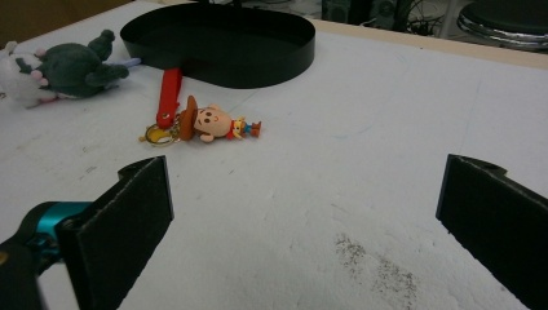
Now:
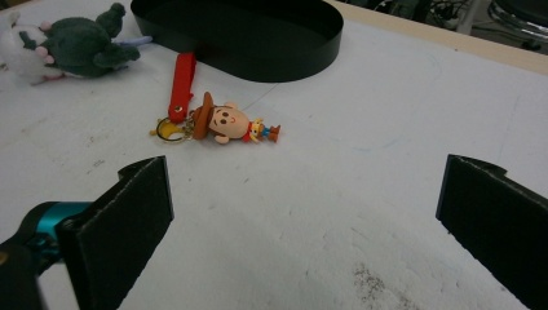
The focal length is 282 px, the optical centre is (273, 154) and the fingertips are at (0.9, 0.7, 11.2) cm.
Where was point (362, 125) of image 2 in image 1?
[338, 117]
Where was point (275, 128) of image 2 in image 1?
[257, 124]
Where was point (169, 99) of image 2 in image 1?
[156, 109]
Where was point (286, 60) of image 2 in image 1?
[264, 65]
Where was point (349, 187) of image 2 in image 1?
[328, 170]
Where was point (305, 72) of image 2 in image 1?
[284, 76]
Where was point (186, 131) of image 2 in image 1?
[173, 134]
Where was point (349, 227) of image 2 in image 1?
[329, 204]
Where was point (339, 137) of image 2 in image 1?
[317, 128]
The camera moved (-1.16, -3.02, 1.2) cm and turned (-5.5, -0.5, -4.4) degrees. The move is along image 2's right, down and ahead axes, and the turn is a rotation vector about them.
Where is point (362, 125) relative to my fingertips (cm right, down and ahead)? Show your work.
Same point in image 1: (338, 117)
Lens distortion: small
Corrected for the turn = (338, 117) rotated by (5.5, 0.5, 4.4) degrees = (345, 94)
Parallax in y = 94 − 125 = -31 px
Pixels from centre = 94 − 154 = -60 px
Depth = (focal length × move down − pixels from centre × move ahead) ÷ parallax = (282 × (-3.02) − (-60) × 1.2) ÷ (-31) = (-851.64 − (-72)) ÷ (-31) = -779.64 ÷ (-31) = 25.1 cm
Right of the camera = (x − centre x) × depth ÷ focal length = (362 − 273) × 25.1 ÷ 282 = 7.9 cm
Down from the camera = (y − centre y) × depth ÷ focal length = (125 − 154) × 25.1 ÷ 282 = -2.6 cm
Offset = (right, down, depth) − fingertips = (7.9, -2.6, 25.1) − (0.9, 0.7, 11.2) = (7.0, -3.3, 13.9) cm
Is that point where the fingertips would close? no
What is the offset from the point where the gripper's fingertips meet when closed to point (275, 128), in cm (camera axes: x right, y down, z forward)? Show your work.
Same point in image 1: (257, 124)
Lens distortion: small
Corrected for the turn = (257, 124) rotated by (5.5, 0.5, 4.4) degrees = (263, 95)
Parallax in y = 95 − 128 = -33 px
Pixels from centre = 95 − 154 = -59 px
Depth = (focal length × move down − pixels from centre × move ahead) ÷ parallax = (282 × (-3.02) − (-59) × 1.2) ÷ (-33) = (-851.64 − (-70.8)) ÷ (-33) = -780.84 ÷ (-33) = 23.7 cm
Right of the camera = (x − centre x) × depth ÷ focal length = (275 − 273) × 23.7 ÷ 282 = 0.2 cm
Down from the camera = (y − centre y) × depth ÷ focal length = (128 − 154) × 23.7 ÷ 282 = -2.2 cm
Offset = (right, down, depth) − fingertips = (0.2, -2.2, 23.7) − (0.9, 0.7, 11.2) = (-0.7, -2.9, 12.5) cm
Is that point where the fingertips would close? no
